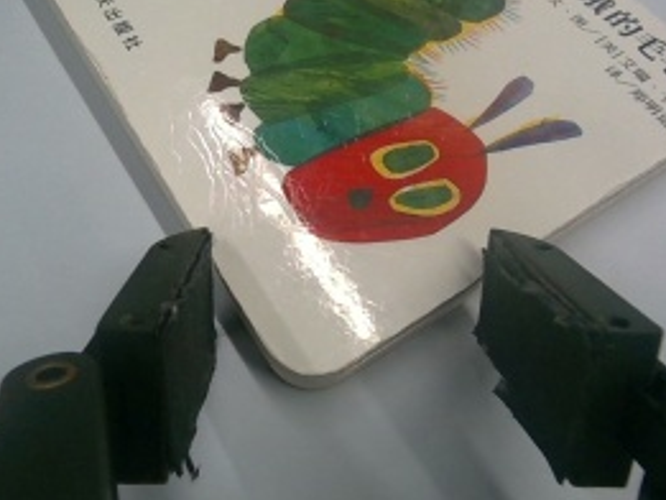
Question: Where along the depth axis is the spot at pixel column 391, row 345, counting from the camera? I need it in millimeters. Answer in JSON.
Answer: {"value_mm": 99}

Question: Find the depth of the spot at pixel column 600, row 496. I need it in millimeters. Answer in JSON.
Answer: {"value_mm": 101}

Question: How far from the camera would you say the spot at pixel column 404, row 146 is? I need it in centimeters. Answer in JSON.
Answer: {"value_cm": 10.8}

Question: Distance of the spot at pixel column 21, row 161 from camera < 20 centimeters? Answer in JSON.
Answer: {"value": true}

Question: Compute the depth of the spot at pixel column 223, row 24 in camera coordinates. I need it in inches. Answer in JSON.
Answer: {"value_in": 4.9}

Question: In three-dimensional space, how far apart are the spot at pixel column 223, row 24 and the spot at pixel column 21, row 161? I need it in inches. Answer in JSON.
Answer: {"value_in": 2.2}

